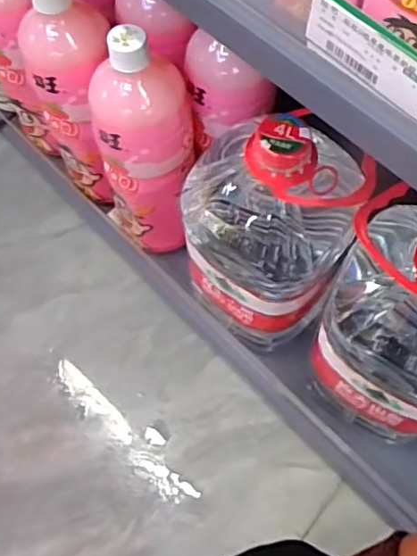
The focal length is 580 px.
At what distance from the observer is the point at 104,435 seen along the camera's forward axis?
77.2 centimetres

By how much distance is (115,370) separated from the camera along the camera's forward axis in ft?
2.63

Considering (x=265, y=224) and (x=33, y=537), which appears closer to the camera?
(x=265, y=224)

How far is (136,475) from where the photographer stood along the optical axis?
758mm

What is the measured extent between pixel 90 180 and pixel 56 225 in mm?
222

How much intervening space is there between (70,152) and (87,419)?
0.34 metres

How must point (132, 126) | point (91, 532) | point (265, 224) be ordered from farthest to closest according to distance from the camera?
point (91, 532) → point (132, 126) → point (265, 224)

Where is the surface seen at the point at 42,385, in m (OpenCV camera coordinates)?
(-0.203, 0.125, 0.796)

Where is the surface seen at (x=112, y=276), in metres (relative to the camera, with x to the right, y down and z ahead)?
(-0.132, -0.010, 0.850)

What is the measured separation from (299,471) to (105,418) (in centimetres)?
24.4

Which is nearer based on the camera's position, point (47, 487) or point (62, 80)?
point (62, 80)

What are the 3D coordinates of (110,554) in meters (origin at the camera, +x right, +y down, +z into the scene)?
(-0.104, 0.297, 0.741)

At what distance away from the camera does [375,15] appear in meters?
0.24

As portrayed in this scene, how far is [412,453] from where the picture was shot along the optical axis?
2.016 ft

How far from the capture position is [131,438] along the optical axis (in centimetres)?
76.9

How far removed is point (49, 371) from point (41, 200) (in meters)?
0.24

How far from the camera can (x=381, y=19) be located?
237 mm

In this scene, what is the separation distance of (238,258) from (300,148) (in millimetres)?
110

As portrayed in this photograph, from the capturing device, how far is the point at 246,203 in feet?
1.44

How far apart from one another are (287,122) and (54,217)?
0.54 meters

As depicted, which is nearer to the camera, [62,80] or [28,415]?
[62,80]

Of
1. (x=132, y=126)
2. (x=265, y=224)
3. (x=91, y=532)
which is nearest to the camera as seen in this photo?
(x=265, y=224)

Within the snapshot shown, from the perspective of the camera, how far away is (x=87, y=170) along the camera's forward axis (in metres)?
0.65
